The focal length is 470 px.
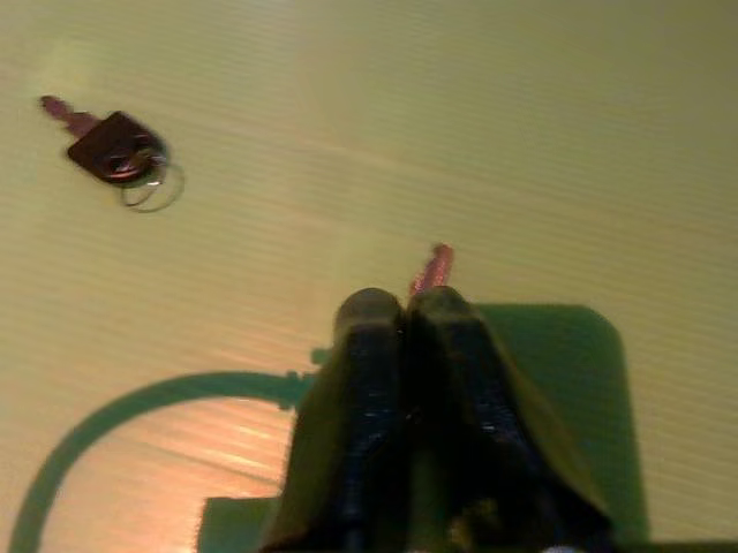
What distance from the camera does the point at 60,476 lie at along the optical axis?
0.10m

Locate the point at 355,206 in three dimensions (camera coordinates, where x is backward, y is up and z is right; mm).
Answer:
(-125, 18, -4)

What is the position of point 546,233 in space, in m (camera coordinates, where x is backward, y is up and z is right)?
(-0.124, 0.011, 0.047)

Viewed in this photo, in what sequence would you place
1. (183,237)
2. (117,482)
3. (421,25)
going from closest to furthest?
(117,482)
(183,237)
(421,25)

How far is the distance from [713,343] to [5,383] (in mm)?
169

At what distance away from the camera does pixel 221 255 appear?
0.12m

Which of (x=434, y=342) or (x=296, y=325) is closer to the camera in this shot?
(x=434, y=342)

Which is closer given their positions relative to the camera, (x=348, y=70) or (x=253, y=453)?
(x=253, y=453)

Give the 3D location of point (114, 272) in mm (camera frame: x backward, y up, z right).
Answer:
(-118, 1, -65)

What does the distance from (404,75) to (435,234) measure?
56mm

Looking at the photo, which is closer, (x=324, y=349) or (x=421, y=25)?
(x=324, y=349)

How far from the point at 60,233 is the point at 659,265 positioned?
157mm

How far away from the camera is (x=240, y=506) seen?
0.10 metres

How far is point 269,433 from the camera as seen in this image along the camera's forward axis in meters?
0.10

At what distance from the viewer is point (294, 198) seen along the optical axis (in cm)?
12.6

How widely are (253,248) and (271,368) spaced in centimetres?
3.2

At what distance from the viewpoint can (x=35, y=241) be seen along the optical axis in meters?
0.12

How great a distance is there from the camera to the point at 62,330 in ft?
0.37

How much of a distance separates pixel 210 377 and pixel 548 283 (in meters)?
0.09

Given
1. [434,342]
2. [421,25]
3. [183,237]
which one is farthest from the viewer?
[421,25]

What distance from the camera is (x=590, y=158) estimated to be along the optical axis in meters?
0.13

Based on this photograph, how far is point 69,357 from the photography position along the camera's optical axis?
11.0 centimetres

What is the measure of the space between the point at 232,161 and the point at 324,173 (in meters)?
0.03
